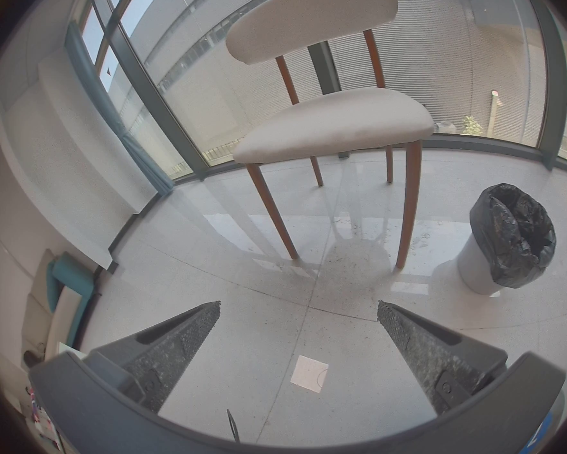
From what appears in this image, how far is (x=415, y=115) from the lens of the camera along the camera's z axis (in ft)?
0.587

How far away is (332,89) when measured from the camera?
26.17 inches

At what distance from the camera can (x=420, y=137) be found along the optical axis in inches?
7.08

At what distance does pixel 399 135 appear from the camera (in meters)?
0.188

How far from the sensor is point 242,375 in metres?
0.429
